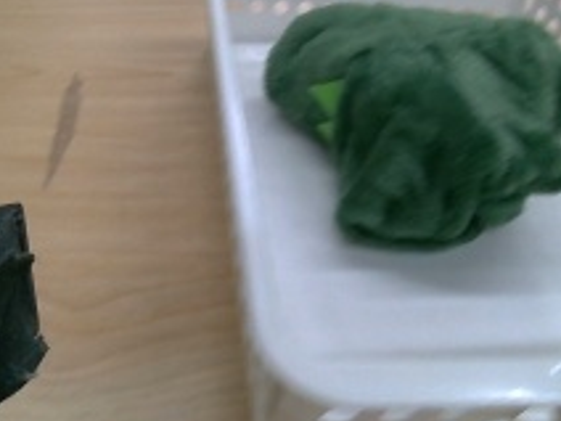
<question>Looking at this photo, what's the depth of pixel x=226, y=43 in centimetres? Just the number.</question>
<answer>19.5</answer>
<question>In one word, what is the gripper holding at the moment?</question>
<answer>Nothing</answer>
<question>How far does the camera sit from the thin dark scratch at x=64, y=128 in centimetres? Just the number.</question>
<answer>28.2</answer>
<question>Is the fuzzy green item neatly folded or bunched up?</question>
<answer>Bunched up</answer>
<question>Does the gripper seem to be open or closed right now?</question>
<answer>It looks open</answer>
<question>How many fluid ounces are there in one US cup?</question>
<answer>8 fluid ounces</answer>
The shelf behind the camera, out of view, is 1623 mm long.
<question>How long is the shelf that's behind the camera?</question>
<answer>The shelf is 1623 mm long.</answer>
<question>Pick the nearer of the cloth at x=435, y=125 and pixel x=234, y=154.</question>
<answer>pixel x=234, y=154</answer>
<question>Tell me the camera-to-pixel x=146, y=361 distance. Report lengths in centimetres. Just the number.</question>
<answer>19.9</answer>
